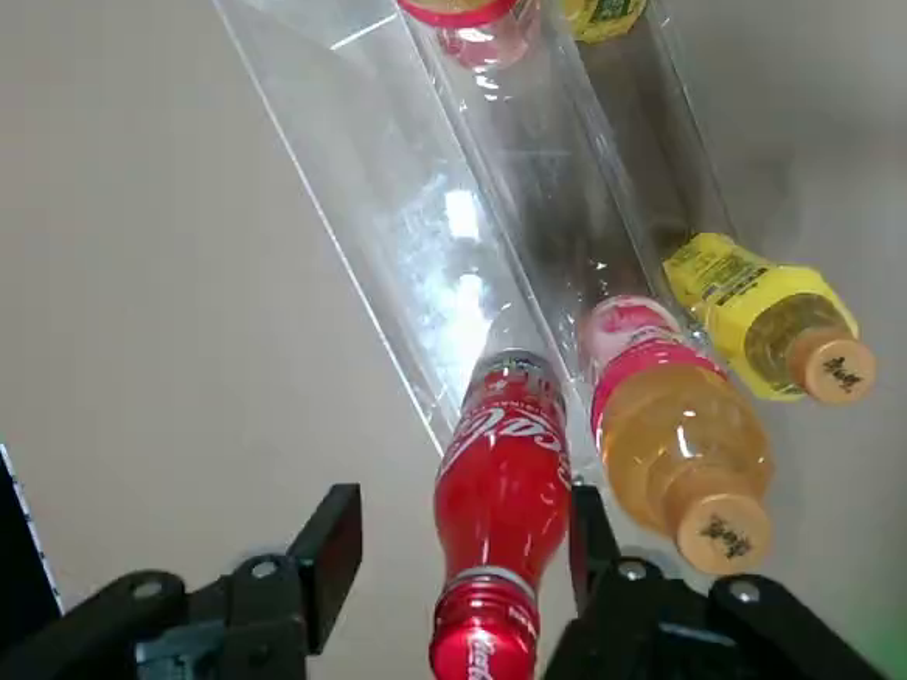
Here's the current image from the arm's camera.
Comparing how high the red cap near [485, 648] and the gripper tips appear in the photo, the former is lower.
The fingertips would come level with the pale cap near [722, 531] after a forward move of 1.1 in.
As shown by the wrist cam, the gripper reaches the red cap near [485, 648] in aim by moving down.
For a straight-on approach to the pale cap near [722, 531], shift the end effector 3.0 in to the right and 0.8 in down.
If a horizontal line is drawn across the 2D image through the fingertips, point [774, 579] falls below it.
